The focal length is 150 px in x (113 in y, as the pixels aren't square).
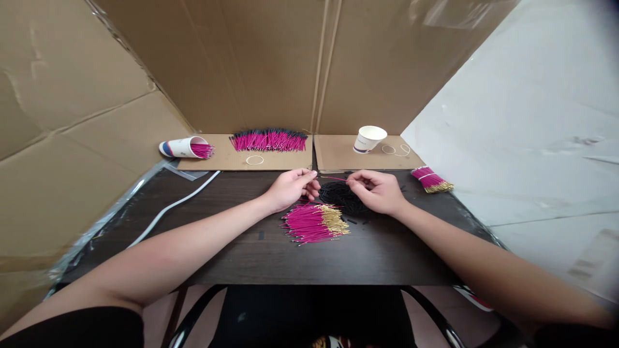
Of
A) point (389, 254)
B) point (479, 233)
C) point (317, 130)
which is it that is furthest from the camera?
point (317, 130)

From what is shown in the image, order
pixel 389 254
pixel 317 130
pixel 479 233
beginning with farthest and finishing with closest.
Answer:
1. pixel 317 130
2. pixel 479 233
3. pixel 389 254

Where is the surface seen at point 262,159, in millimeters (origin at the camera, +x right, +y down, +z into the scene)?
(-117, -57, 433)

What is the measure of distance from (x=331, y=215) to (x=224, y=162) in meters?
0.334

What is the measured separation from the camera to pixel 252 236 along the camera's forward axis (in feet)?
0.992

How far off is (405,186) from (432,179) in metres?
0.065

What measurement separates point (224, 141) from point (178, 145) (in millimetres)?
125

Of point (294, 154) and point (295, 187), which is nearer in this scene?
point (295, 187)

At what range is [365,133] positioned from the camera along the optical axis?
41.2 centimetres

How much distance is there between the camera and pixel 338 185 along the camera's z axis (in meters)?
0.390

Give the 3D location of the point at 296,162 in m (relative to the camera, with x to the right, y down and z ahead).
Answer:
(-0.021, -0.049, 0.436)

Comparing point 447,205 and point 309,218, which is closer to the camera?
point 309,218

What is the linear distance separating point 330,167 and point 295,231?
240mm

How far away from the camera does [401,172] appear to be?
449 millimetres

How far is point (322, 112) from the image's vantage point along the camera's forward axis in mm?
447

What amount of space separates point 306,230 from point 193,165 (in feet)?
1.212

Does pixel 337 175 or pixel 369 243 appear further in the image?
pixel 337 175

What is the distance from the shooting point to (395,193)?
28.0 cm

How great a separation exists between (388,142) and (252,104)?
1.486ft

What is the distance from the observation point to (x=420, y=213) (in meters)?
0.273

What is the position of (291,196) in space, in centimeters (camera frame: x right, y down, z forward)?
(-2.4, 5.5, 29.3)

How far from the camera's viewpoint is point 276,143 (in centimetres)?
45.7

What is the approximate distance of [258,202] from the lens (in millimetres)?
293
